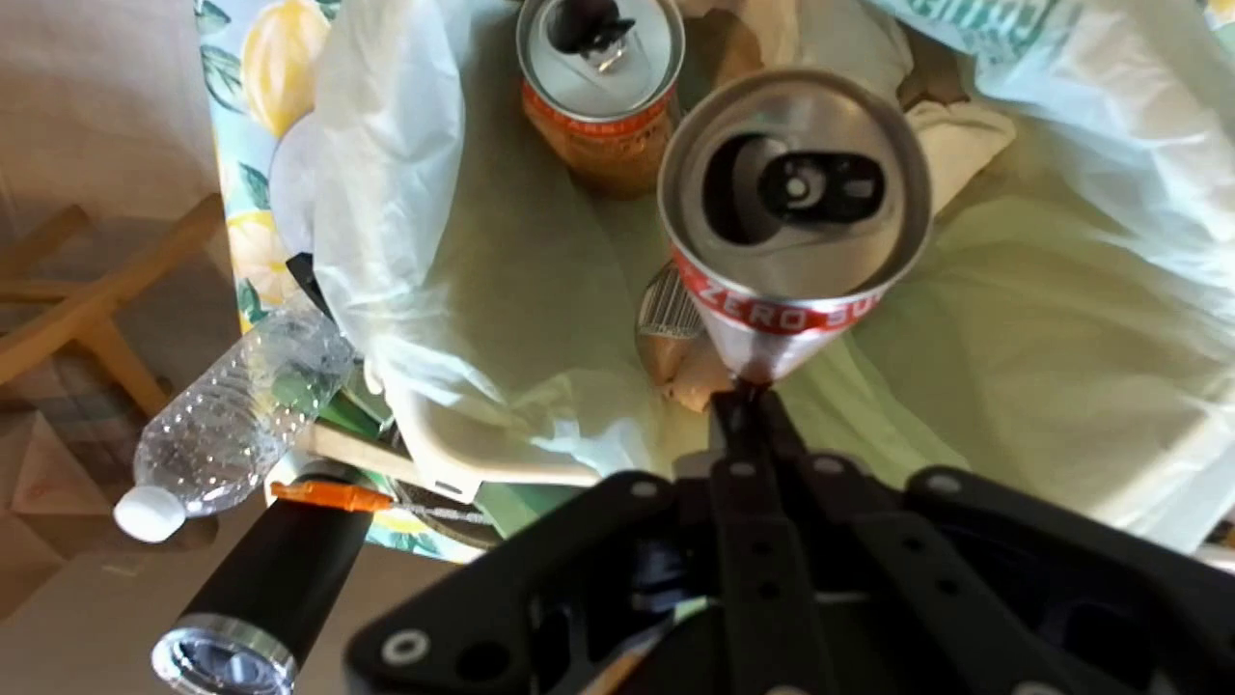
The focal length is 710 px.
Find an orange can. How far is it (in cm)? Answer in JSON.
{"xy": [598, 46], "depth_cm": 21.0}
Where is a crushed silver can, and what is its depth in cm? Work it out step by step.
Location: (795, 177)
Edges: (679, 269), (921, 148)
Size in pixels = sqrt((921 - 679)^2 + (269 - 148)^2) = 271 px
Physical size: about 4.9 cm
Distance from the camera = focal length * physical size / size in pixels = 710 * 4.9 / 271 = 12.8 cm
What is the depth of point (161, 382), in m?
1.549
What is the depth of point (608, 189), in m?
0.308
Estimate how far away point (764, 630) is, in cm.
8.0
